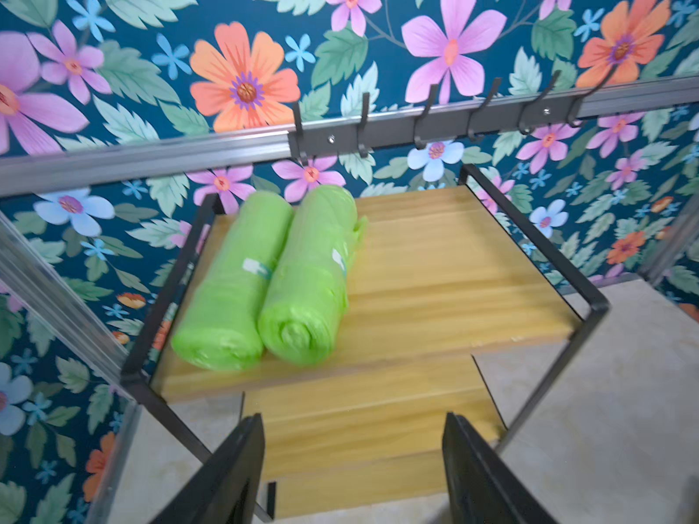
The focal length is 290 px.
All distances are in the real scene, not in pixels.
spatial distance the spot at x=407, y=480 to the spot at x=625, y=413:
15.3 in.
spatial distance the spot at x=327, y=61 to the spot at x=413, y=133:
5.2 in.
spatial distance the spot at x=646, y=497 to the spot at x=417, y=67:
25.0 in.
